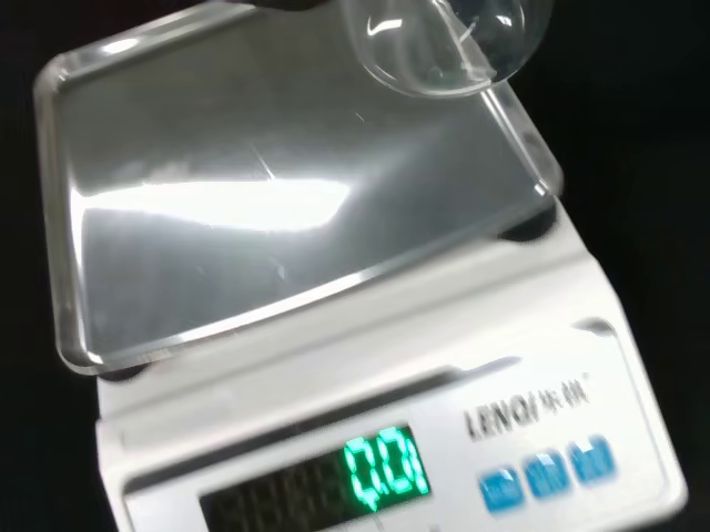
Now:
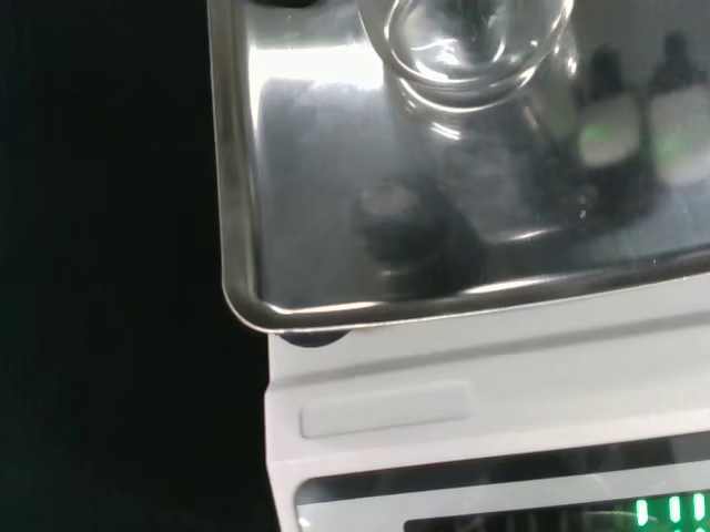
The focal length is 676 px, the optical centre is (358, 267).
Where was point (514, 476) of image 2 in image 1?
[264, 446]
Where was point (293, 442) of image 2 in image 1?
[118, 454]
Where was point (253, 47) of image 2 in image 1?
[75, 194]
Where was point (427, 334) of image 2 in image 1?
[206, 366]
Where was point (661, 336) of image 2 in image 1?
[344, 344]
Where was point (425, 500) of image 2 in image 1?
[210, 475]
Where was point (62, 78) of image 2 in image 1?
out of view
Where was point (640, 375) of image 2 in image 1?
[333, 369]
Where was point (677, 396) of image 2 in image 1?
[354, 378]
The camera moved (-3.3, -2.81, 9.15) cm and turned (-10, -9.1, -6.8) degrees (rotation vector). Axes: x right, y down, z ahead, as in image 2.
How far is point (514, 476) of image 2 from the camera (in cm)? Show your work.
In image 1: (264, 446)
Lens distortion: small
Without the rotation = (264, 446) rotated by (10, 9.1, 6.8) degrees = (360, 317)
Shift in y = 317 − 476 = -159 px
Pixels from centre = 317 − 267 = 50 px
Depth = (focal length × move down − pixels from centre × move ahead) ÷ shift = (676 × (-2.81) − 50 × 9.15) ÷ (-159) = (-1899.56 − 457.5) ÷ (-159) = -2357.06 ÷ (-159) = 14.8 cm
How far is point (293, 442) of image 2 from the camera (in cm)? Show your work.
In image 1: (118, 454)
Lens distortion: small
Without the rotation = (118, 454) rotated by (10, 9.1, 6.8) degrees = (226, 305)
Shift in y = 305 − 442 = -137 px
Pixels from centre = 305 − 267 = 38 px
Depth = (focal length × move down − pixels from centre × move ahead) ÷ shift = (676 × (-2.81) − 38 × 9.15) ÷ (-137) = (-1899.56 − 347.7) ÷ (-137) = -2247.26 ÷ (-137) = 16.4 cm
